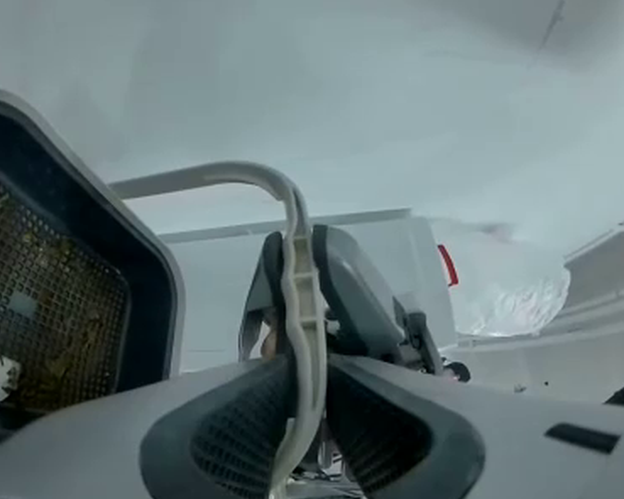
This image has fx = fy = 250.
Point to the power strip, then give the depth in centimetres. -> The camera can't see the power strip from here.
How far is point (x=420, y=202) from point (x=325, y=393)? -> ~48.7cm.
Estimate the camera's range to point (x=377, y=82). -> ~25.8cm.
